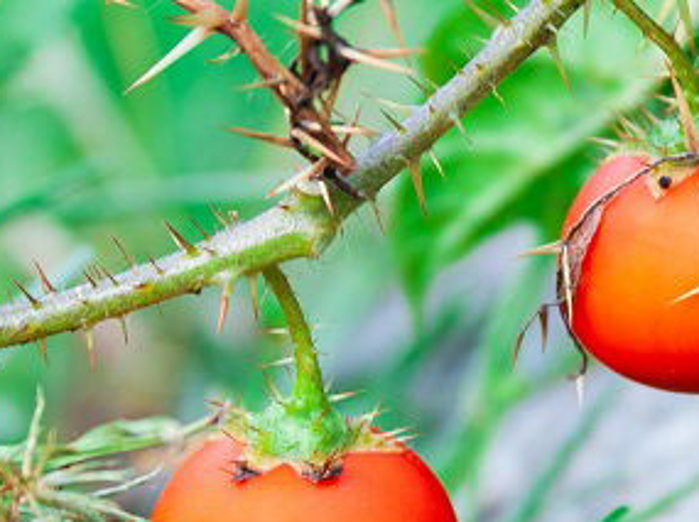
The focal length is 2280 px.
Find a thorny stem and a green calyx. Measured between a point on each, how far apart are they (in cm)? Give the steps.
Thorny stem: at (675, 62), depth ≈ 18.6 cm
Green calyx: at (297, 435), depth ≈ 18.3 cm
Difference in the image plane ≈ 4.3 cm
Depth difference = 18.6 − 18.3 = 0.3 cm
Straight-line distance = √(difference in the image plane² + depth difference²) = √(4.3² + 0.3²) = 4.3 cm
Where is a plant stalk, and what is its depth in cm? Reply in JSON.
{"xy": [302, 346], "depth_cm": 18.7}
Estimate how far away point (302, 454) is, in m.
0.183
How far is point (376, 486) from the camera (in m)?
0.180
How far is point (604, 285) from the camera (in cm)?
18.1
